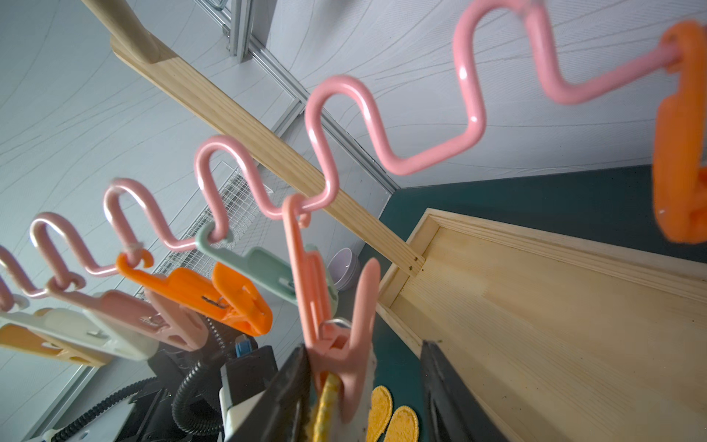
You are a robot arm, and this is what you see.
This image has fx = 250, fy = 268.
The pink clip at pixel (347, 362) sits 3.1in from the camera.
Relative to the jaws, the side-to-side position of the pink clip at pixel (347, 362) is 0.2in left.
